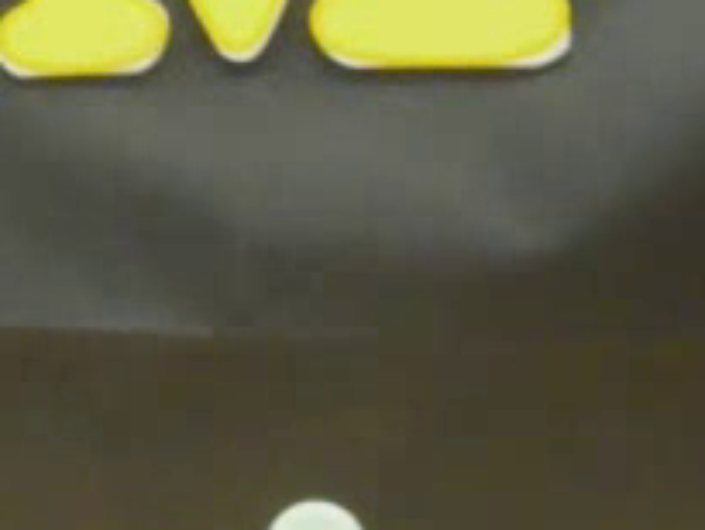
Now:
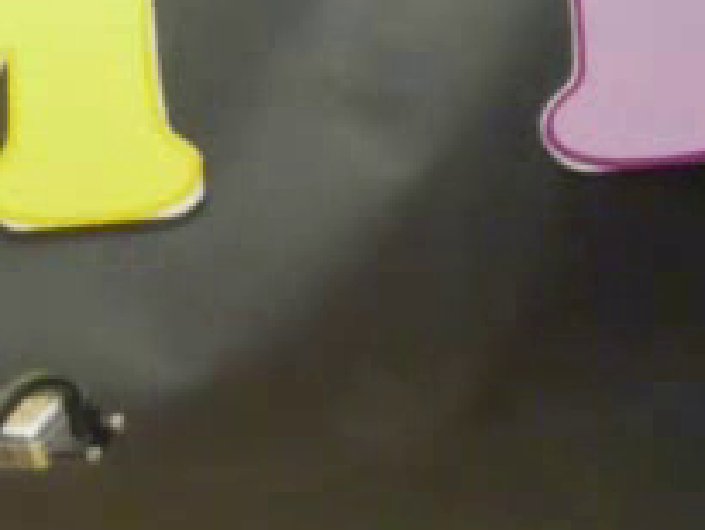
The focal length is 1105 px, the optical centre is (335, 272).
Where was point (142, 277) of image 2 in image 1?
[492, 129]
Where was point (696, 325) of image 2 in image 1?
out of view
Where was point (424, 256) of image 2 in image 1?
out of view
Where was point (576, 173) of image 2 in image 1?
out of view
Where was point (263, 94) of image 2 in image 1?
out of view
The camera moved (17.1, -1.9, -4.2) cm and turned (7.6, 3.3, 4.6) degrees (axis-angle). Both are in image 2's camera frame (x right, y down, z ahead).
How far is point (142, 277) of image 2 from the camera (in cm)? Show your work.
Same point in image 1: (492, 129)
Lens distortion: too large to triangulate
Depth by eye: about 69.6 cm
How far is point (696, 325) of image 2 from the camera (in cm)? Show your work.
Same point in image 1: out of view, so can't triangulate
Depth by eye: about 65.7 cm
